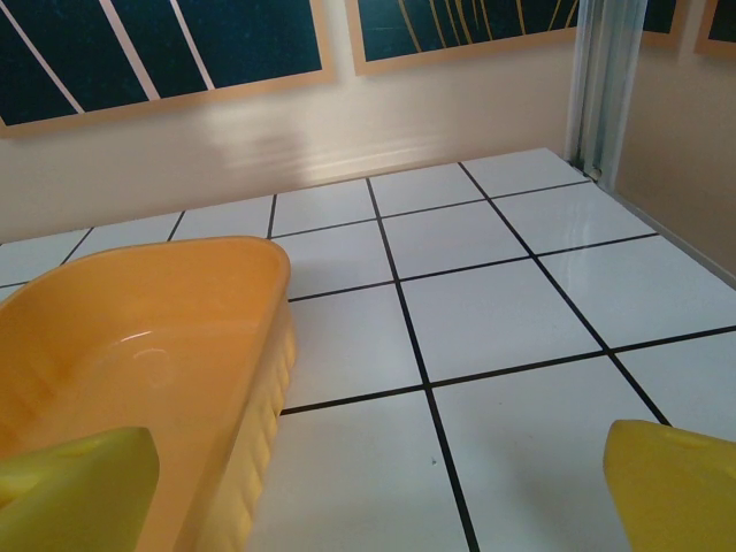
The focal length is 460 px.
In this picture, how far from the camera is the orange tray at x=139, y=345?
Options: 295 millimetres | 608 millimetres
295 millimetres
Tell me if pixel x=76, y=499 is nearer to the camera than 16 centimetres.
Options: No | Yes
Yes
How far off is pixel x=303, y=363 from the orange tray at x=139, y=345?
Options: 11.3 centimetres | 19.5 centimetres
11.3 centimetres
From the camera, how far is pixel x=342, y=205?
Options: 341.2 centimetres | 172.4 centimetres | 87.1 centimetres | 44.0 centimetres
44.0 centimetres
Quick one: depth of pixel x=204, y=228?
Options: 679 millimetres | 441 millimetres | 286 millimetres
441 millimetres
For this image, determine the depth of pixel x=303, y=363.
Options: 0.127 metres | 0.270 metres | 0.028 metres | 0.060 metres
0.270 metres
